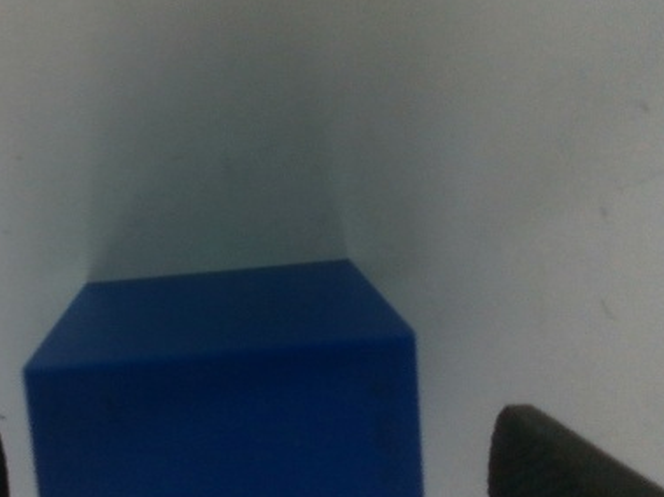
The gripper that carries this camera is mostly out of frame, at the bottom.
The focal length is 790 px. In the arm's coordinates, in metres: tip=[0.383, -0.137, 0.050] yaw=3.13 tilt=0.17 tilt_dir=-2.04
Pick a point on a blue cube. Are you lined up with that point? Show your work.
Blue cube: at (225, 429)
Spot straight below the gripper: (246, 477)
Offset right in the picture: about -0.003 m
Offset up in the picture: about 0.014 m
Picture right, in the arm's axes = (cos(yaw), sin(yaw)) = (cos(3.13), sin(3.13)) = (-1.000, 0.012)
Picture up, in the arm's axes = (-sin(yaw), cos(yaw)) = (-0.012, -1.000)
Move = offset right * picture right + offset up * picture up = -0.003 * (-1.000, 0.012) + 0.014 * (-0.012, -1.000) = (0.003, -0.014) m
Goal = tip + move = (0.383, -0.137) + (0.003, -0.014) = (0.386, -0.151) m
Distance to move = sqrt(0.003^2 + (-0.014)^2) = 0.014 m
Lined up (within 0.02 m)? 0.014 < 0.02, so yes
